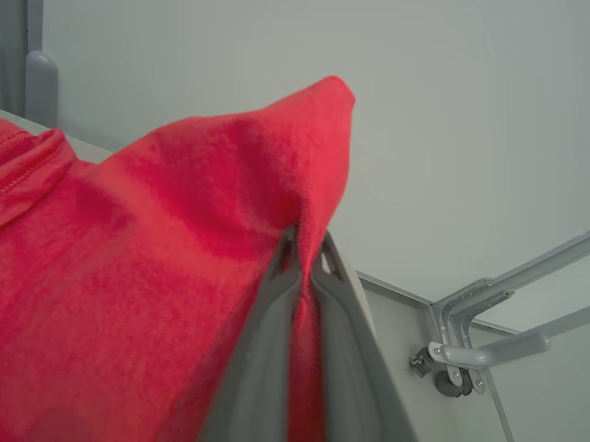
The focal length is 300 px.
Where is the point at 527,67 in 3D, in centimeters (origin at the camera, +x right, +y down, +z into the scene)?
(30.4, -20.3, 37.0)

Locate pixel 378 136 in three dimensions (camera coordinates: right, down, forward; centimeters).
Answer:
(12.9, -13.2, 46.0)

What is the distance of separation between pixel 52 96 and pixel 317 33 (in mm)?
377

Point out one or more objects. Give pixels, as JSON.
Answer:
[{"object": "red garment", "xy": [102, 275]}]

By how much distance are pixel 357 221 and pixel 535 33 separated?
39.1 cm

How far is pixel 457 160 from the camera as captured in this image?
0.484 meters

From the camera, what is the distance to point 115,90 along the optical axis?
41.7cm

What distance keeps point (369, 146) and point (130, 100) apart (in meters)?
0.357

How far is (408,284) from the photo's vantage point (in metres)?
0.788

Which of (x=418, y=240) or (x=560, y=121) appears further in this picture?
(x=418, y=240)

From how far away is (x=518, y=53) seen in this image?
0.358 metres

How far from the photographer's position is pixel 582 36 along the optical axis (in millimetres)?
337

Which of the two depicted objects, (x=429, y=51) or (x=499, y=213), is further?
(x=499, y=213)

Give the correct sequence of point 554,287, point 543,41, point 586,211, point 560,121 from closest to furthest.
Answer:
1. point 543,41
2. point 560,121
3. point 586,211
4. point 554,287

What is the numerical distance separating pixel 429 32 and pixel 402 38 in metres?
0.032

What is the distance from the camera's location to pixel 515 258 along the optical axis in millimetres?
680

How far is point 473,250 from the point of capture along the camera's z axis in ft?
2.176

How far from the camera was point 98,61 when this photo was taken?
38.6cm
